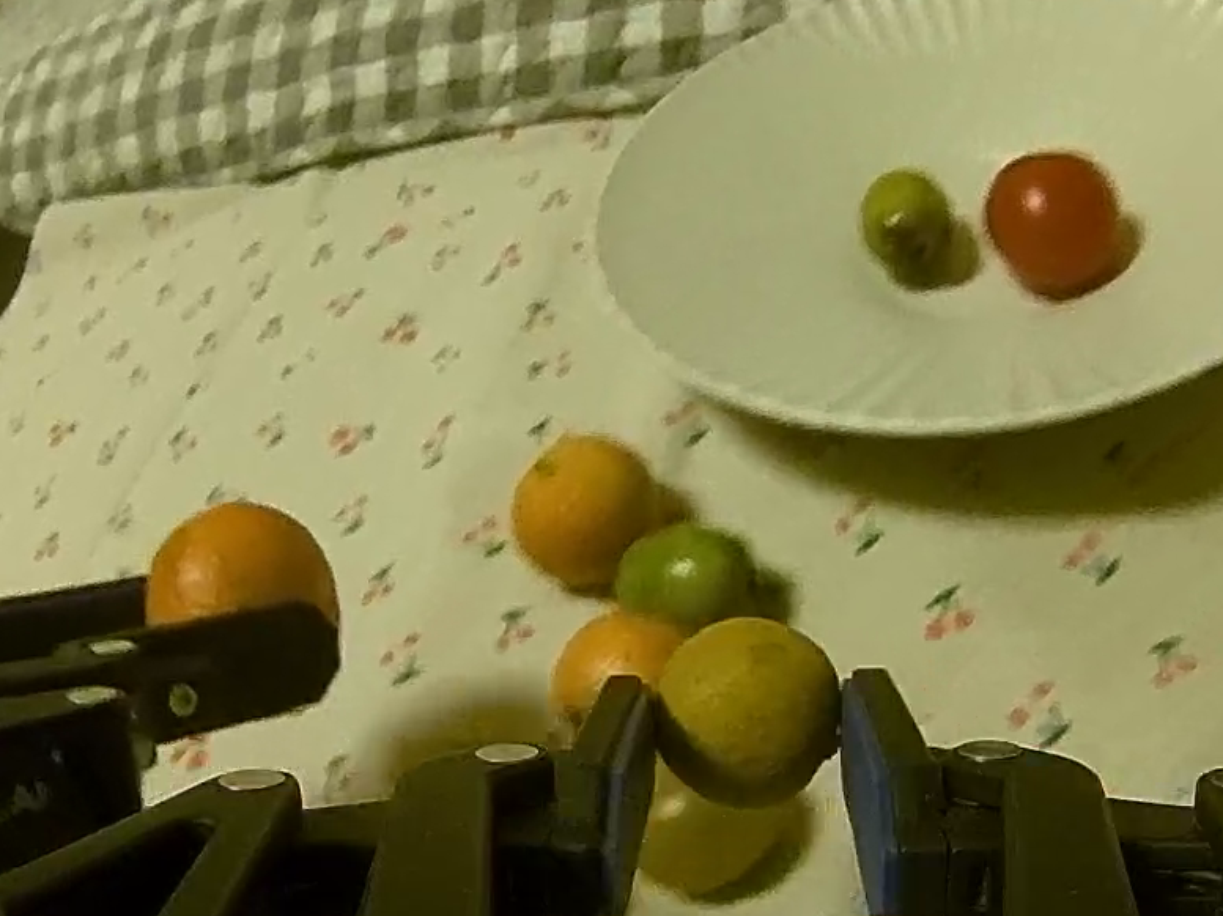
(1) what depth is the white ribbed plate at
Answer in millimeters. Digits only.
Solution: 327
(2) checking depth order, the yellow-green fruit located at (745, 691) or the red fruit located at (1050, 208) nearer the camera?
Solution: yellow-green fruit
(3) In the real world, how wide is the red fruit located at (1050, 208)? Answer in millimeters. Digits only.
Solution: 34
